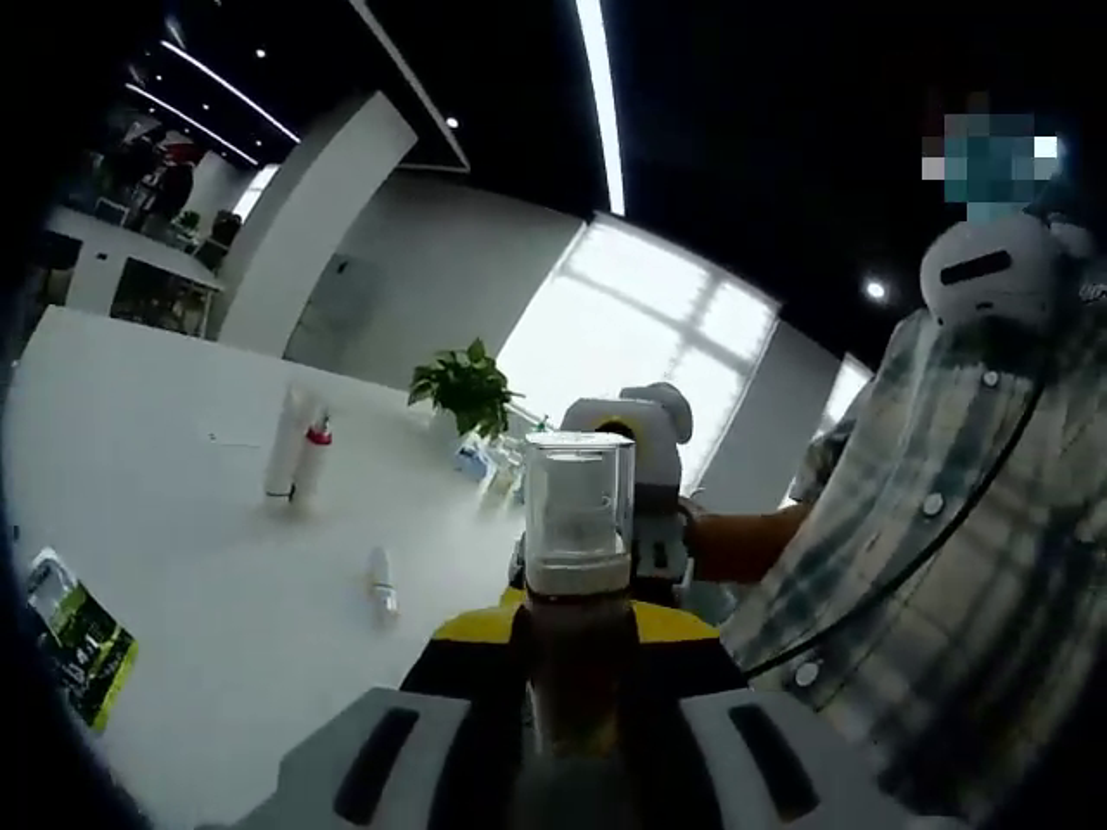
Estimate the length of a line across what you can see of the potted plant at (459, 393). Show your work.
Real size ≈ 34.5 cm
Opposite edges: (436, 359), (489, 438)
Size in the image = √((489 - 436)² + (438 - 359)²) = 95 px
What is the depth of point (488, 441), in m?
1.285
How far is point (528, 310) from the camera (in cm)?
269.0
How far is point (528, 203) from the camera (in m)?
2.725
